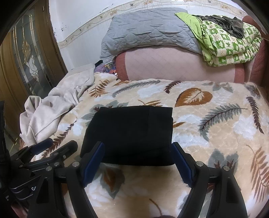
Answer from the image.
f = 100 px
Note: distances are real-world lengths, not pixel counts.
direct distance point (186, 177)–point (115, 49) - 66.0cm.
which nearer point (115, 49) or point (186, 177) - Point (186, 177).
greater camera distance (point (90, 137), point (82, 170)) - Point (90, 137).
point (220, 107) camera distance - 25.9cm.
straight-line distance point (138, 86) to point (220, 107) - 35.1cm.
